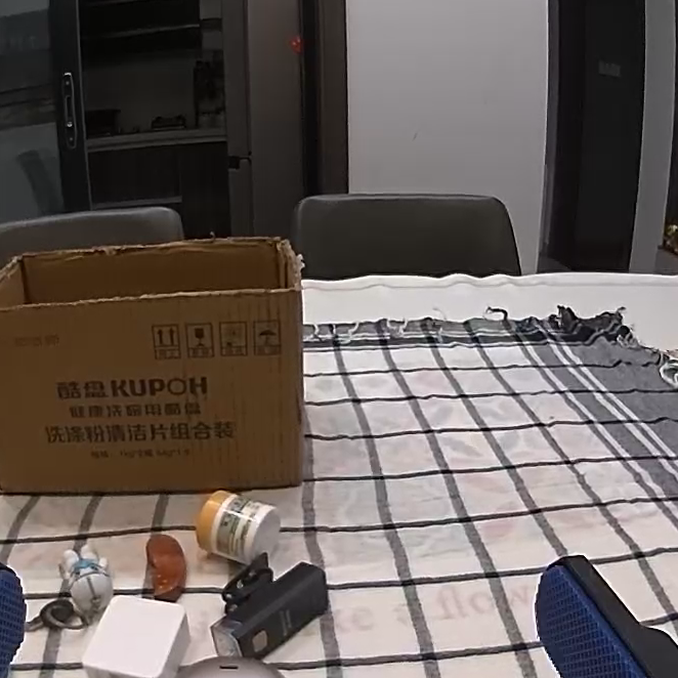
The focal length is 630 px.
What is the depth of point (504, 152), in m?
1.635
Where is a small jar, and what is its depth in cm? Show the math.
Pixel: (237, 526)
Edge pixels: (198, 516), (274, 540)
Span in the image = √((274 − 198)² + (540 − 516)²) = 80 px
Real span ≈ 4.8 cm
Distance = focal length × real span / span in the image = 630 × 4.8 / 80 = 37.8 cm
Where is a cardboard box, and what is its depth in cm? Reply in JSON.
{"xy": [123, 369], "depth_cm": 40.2}
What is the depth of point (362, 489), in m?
0.454
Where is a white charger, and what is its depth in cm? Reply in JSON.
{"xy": [140, 637], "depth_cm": 30.4}
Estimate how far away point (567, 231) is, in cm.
350.2
